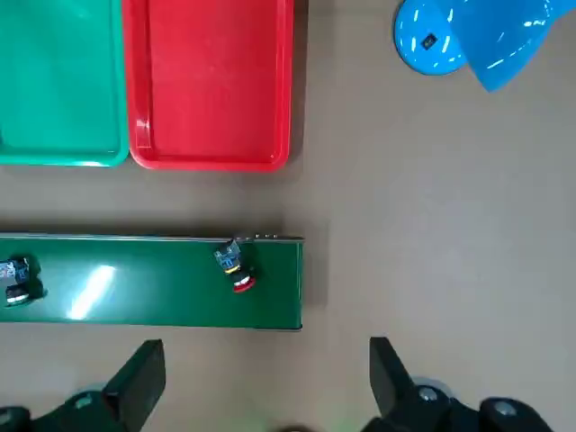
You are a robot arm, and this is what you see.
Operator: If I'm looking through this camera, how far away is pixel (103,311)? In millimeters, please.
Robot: 585
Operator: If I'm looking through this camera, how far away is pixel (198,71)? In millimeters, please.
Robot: 571
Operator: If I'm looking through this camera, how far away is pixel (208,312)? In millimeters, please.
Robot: 583
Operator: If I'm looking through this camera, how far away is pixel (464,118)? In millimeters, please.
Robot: 583
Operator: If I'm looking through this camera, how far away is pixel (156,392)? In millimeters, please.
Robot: 129
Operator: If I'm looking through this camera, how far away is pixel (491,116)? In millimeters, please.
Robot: 581
